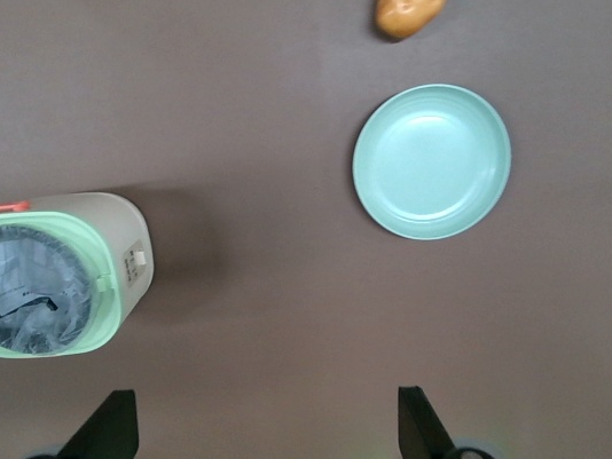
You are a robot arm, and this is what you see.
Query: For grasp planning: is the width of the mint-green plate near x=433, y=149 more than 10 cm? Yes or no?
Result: yes
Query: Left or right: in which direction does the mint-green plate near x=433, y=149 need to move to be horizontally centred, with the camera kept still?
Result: left
